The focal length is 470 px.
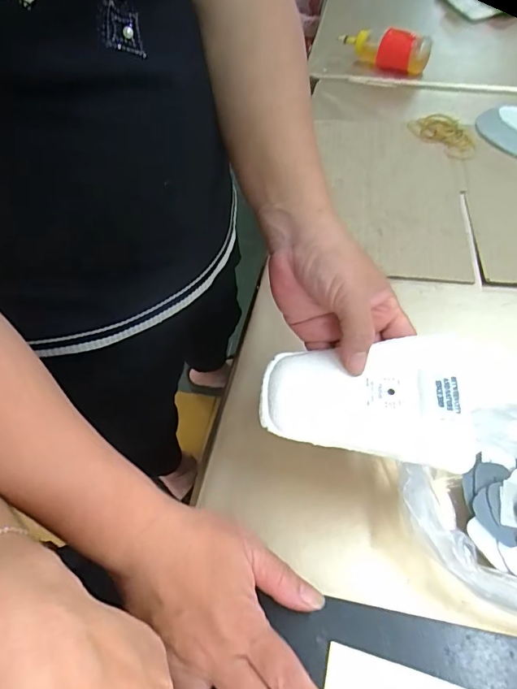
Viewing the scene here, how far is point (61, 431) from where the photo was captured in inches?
10.00

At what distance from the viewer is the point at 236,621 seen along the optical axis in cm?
26.2

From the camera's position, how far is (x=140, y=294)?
0.381 metres

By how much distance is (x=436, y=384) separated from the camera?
0.992 ft

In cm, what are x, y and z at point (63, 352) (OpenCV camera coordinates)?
(-16.3, 0.6, 39.0)

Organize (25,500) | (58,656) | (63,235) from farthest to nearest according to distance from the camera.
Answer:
1. (63,235)
2. (25,500)
3. (58,656)

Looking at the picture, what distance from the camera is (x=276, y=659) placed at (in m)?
0.258

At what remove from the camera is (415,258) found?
0.500m

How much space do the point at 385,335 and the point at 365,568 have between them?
0.549 ft

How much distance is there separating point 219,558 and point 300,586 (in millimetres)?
56

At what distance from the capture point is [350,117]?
0.683 meters

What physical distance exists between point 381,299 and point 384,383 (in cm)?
6.0

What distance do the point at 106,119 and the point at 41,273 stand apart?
12.0cm

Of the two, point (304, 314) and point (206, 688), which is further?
point (304, 314)

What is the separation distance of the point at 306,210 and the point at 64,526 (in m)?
0.249

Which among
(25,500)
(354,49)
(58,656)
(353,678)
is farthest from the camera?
(354,49)

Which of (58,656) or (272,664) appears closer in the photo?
(58,656)

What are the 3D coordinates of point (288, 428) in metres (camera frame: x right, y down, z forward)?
(0.020, 0.056, 0.310)

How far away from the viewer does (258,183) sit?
0.342m

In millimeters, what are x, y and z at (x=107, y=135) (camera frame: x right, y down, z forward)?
(-91, -127, 281)

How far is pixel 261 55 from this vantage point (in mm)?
326

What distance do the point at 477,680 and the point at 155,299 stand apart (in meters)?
0.343
